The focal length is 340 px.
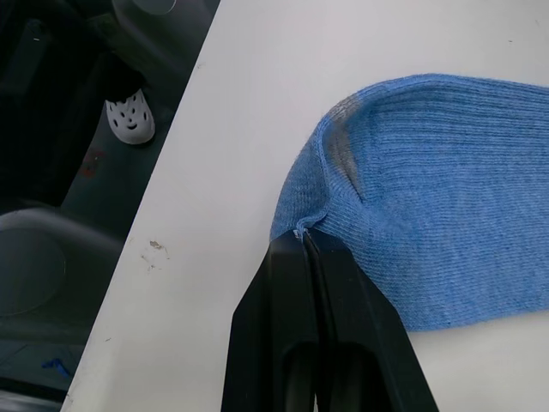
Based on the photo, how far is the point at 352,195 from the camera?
105 mm

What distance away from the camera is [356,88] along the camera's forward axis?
120 millimetres

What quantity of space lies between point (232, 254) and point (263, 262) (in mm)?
27

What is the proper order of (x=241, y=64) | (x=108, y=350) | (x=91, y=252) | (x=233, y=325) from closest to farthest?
(x=233, y=325)
(x=108, y=350)
(x=241, y=64)
(x=91, y=252)

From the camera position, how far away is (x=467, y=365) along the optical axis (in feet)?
0.335

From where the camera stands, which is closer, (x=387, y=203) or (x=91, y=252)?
(x=387, y=203)

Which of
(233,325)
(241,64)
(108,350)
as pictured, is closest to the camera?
(233,325)

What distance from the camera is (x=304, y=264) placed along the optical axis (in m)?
0.075

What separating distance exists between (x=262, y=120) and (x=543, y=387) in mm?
124

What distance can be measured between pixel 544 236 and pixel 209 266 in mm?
115

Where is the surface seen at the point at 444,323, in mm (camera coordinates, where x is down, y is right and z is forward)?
(36, 53, 102)

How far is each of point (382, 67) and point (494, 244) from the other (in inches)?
2.88

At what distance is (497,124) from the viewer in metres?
0.120

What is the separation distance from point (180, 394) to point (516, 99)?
151 mm

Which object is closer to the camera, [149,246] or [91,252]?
[149,246]

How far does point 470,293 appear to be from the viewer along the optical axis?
105mm

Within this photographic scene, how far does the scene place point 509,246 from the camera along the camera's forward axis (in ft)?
0.366

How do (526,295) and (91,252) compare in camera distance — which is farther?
(91,252)

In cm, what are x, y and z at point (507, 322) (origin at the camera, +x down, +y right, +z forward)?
(3.7, 7.4, 10.5)

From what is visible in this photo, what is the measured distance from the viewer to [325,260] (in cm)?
7.3

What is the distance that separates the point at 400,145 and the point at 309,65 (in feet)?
0.145

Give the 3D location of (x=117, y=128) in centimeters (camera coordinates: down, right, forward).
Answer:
(-16.9, -33.6, 71.9)

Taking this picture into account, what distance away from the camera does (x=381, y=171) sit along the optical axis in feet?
0.362
